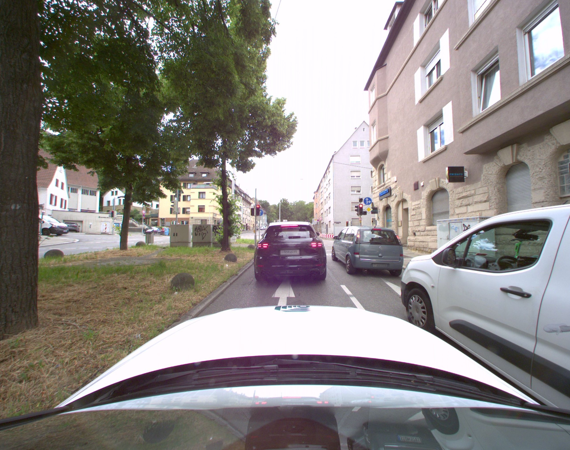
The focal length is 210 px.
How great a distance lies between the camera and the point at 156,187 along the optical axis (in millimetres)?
9400

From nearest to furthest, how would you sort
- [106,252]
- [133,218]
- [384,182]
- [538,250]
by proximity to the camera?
[538,250] → [106,252] → [384,182] → [133,218]

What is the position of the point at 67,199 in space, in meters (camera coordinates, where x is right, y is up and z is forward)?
(-46.31, 5.48, 46.79)

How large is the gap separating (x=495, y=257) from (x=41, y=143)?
5626mm

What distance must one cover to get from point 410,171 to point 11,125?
1446cm

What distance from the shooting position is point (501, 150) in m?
6.76

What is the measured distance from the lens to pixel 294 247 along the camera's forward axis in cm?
524

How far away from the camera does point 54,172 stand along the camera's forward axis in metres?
35.2

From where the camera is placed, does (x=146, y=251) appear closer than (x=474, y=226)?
No

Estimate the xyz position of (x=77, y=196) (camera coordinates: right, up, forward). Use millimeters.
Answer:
(-45623, 6116, 48339)

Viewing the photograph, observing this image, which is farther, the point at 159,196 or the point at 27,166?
the point at 159,196

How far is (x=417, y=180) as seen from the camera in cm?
1166

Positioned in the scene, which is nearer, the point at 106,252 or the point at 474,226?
the point at 474,226

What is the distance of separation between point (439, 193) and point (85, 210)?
214 ft

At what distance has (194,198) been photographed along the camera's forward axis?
47.8 m

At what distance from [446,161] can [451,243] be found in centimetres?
928

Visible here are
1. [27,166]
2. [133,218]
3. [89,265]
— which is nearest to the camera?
[27,166]

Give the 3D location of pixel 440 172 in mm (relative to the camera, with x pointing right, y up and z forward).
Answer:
(7213, 2419, 9825)

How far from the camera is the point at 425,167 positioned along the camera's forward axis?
429 inches

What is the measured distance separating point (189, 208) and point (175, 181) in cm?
4073

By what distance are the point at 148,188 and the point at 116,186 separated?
4.60 ft

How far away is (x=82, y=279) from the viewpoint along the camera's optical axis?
4323 millimetres

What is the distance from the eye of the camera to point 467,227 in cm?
251
